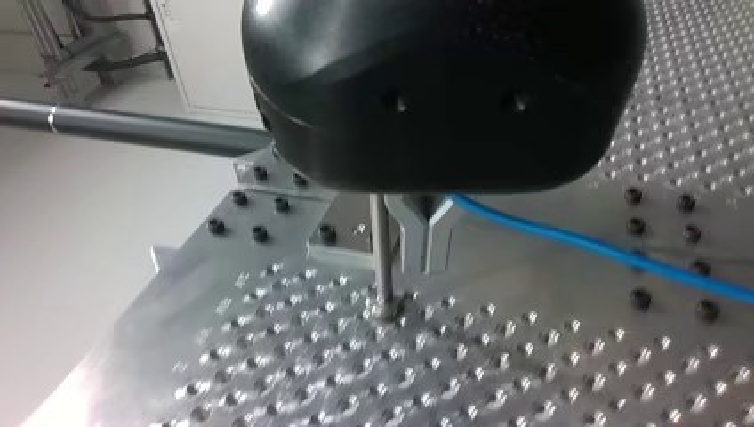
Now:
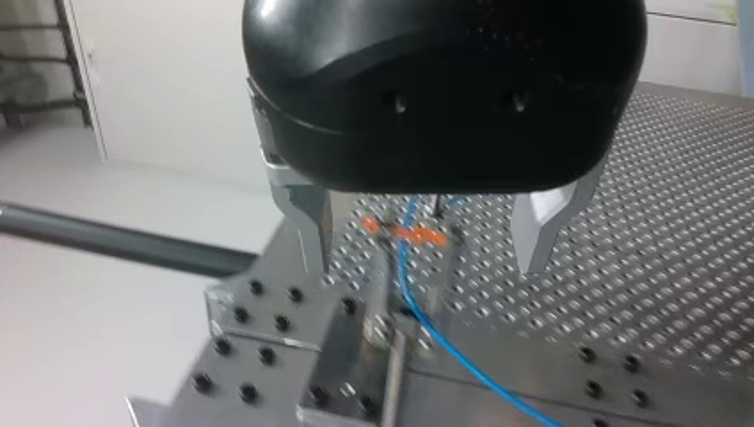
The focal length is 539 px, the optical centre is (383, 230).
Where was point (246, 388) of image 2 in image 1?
[257, 229]
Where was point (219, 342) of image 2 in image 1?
[235, 193]
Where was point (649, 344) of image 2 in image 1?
[713, 186]
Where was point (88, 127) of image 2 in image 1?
[171, 78]
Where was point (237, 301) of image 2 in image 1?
[258, 164]
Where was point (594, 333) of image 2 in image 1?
[647, 177]
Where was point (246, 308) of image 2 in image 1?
[266, 169]
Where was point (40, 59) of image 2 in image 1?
[123, 17]
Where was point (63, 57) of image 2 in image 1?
[142, 13]
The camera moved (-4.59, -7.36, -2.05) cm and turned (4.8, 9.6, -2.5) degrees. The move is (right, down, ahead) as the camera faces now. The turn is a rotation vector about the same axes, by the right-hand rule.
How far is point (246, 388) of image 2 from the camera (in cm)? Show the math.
In image 1: (257, 229)
Lens distortion: small
With the camera's turn undone = (257, 229) rotated by (-4.8, -9.6, 2.5) degrees = (155, 268)
Parallax in y = 268 − 388 = -120 px
Pixels from centre = 268 − 230 = 38 px
Depth = (focal length × move down − pixels from centre × move ahead) / parallax = (539 × (-7.36) − 38 × (-2.05)) / (-120) = (-3967.04 − (-77.9)) / (-120) = -3889.14 / (-120) = 32.4 cm
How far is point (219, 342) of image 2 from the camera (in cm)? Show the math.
In image 1: (235, 193)
Lens distortion: small
With the camera's turn undone = (235, 193) rotated by (-4.8, -9.6, 2.5) degrees = (134, 229)
Parallax in y = 229 − 342 = -113 px
Pixels from centre = 229 − 230 = -1 px
Depth = (focal length × move down − pixels from centre × move ahead) / parallax = (539 × (-7.36) − (-1) × (-2.05)) / (-113) = (-3967.04 − 2.05) / (-113) = -3969.09 / (-113) = 35.1 cm
